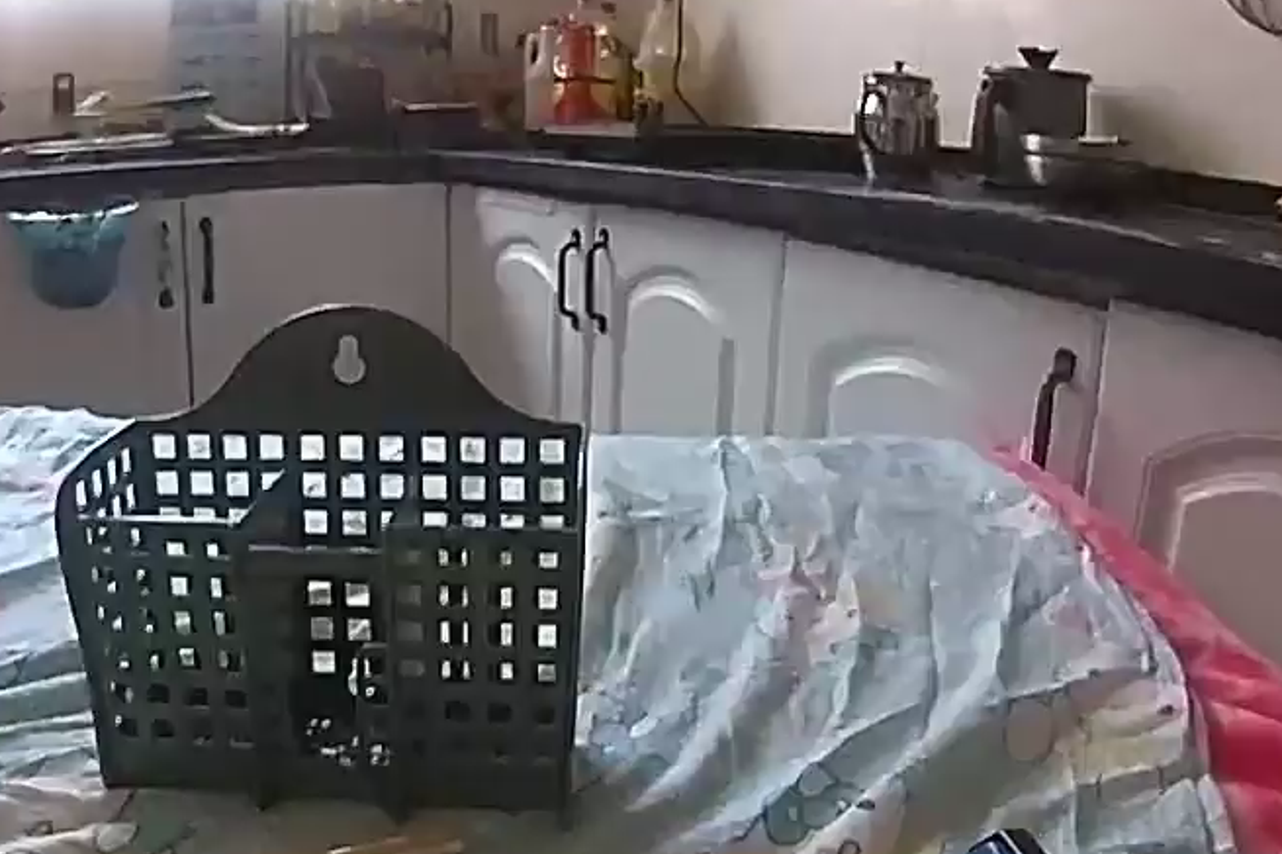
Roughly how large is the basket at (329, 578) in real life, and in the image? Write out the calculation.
Actual size: about 17.6 cm
Edge pixels: (59, 547), (581, 568)
Apparent size = sqrt((581 - 59)^2 + (568 - 547)^2) = 522 px
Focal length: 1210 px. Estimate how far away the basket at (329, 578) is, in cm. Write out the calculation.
Distance from the camera = focal length * actual size / apparent size = 1210 * 17.6 / 522 = 40.8 cm
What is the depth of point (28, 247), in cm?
153.5
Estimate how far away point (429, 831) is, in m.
0.401
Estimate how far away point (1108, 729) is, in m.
0.433
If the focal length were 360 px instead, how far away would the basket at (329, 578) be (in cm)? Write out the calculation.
Distance from the camera = focal length * actual size / apparent size = 360 * 17.6 / 522 = 12.1 cm
